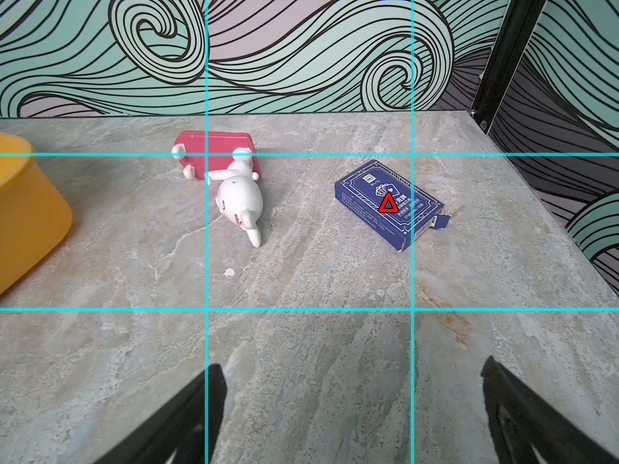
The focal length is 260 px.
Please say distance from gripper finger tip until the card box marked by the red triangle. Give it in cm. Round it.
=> The fingertips are 18cm from the card box marked by the red triangle.
